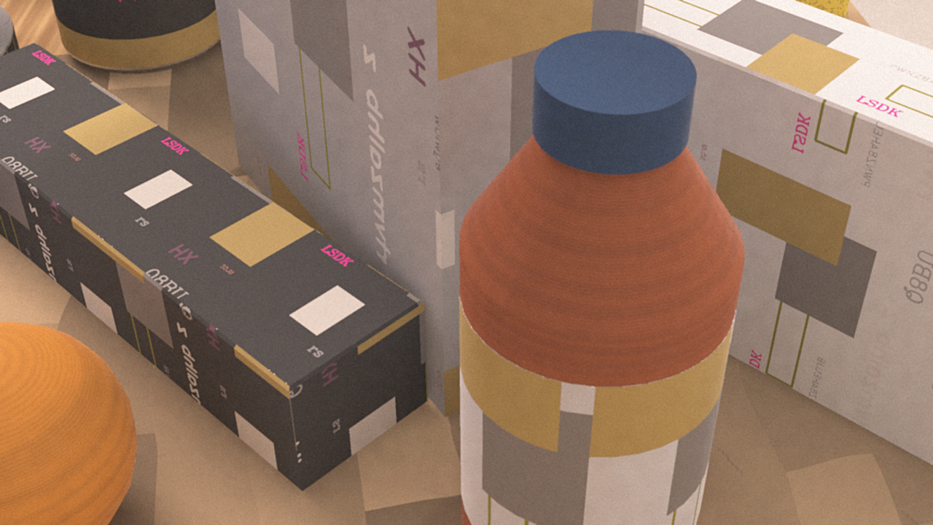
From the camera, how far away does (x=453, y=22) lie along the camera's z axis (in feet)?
0.88

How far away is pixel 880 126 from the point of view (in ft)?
0.95

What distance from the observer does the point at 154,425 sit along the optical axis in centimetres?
34.1

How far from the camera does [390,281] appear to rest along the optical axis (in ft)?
1.08

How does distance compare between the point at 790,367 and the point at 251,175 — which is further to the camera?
the point at 251,175

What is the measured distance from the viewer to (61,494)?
276 millimetres

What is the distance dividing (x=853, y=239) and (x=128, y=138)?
215 millimetres

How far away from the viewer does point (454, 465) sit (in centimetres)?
33.0

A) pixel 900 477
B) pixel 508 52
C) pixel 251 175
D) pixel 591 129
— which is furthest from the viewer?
pixel 251 175

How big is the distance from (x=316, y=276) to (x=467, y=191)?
56 millimetres

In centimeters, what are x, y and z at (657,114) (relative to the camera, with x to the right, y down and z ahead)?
(3.4, -2.6, 22.0)

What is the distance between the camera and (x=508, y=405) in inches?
10.06

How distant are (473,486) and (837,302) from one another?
110mm

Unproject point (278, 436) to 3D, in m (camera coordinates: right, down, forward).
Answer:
(-0.048, 0.044, 0.316)

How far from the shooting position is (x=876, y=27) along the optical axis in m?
2.33

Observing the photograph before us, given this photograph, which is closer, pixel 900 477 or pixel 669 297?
pixel 669 297

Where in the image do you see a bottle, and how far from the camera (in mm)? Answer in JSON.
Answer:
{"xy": [596, 300], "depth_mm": 233}

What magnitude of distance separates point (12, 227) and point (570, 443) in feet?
0.72
